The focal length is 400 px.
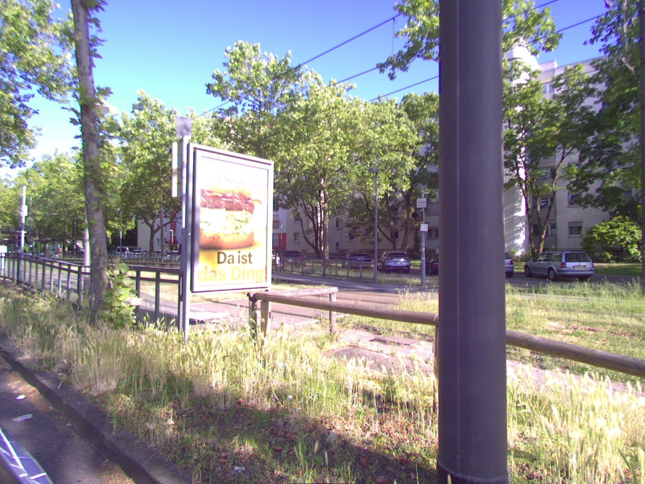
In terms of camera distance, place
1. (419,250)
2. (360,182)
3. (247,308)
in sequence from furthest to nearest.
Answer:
(419,250) → (360,182) → (247,308)

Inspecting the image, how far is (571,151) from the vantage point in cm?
3202

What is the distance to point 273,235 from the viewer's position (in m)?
6.45

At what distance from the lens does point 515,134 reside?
78.4 inches

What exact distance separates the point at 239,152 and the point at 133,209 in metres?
53.4

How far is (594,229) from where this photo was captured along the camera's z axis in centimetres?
3329

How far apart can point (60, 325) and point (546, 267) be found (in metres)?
21.2

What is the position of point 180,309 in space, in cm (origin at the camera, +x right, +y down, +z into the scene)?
(-316, 146, 895)

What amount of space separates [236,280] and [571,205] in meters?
45.3

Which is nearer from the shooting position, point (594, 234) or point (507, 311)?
point (507, 311)

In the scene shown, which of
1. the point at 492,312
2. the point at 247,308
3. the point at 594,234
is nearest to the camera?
the point at 492,312

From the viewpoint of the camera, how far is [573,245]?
37725 millimetres

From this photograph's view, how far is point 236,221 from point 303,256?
44.5ft

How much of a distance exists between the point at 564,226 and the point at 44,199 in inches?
2231

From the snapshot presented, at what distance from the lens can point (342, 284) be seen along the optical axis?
1623 cm

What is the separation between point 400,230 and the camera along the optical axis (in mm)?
43726

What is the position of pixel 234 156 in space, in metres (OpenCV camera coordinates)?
(-1.30, -1.23, 5.94)

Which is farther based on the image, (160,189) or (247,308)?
(160,189)

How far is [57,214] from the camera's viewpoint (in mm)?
55586

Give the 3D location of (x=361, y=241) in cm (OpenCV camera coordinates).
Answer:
(505, -4, 5182)

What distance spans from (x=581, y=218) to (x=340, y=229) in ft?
89.7

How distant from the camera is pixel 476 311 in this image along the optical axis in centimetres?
832
